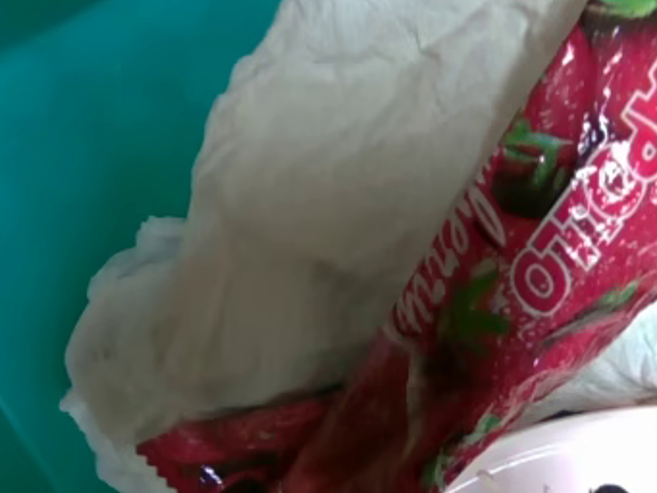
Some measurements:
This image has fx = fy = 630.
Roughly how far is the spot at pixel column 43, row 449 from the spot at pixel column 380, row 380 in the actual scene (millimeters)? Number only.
92
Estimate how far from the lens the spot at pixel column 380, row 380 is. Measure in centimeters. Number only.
9.2
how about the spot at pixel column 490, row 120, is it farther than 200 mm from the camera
no
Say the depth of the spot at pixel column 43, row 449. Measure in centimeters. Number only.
14.7
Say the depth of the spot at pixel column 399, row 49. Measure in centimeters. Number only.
10.1
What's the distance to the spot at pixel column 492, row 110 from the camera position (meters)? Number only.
0.094
